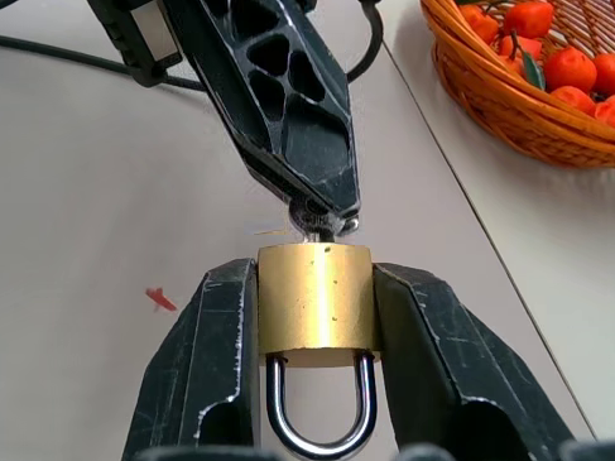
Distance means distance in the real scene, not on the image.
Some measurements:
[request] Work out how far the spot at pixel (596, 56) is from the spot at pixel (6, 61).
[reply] 470 mm
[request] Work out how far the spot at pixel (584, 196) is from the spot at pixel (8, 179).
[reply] 384 mm
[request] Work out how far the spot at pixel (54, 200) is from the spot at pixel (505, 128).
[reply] 301 mm
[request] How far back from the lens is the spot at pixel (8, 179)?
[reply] 222 mm
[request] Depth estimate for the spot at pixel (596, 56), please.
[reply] 465 mm
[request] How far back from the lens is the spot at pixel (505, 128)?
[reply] 369 mm
